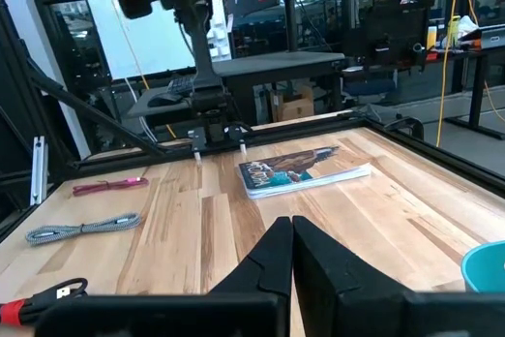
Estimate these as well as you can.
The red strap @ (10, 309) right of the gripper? No.
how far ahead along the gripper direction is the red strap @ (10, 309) 5.6 inches or so.
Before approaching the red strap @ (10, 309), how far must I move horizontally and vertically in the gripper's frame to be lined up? The gripper should go 10.2 inches to the left and 6.9 inches down.
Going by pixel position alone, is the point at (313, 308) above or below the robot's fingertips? In the image, the point at (313, 308) is below the robot's fingertips.
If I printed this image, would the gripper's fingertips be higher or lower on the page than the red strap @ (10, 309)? The gripper's fingertips are higher in the image.
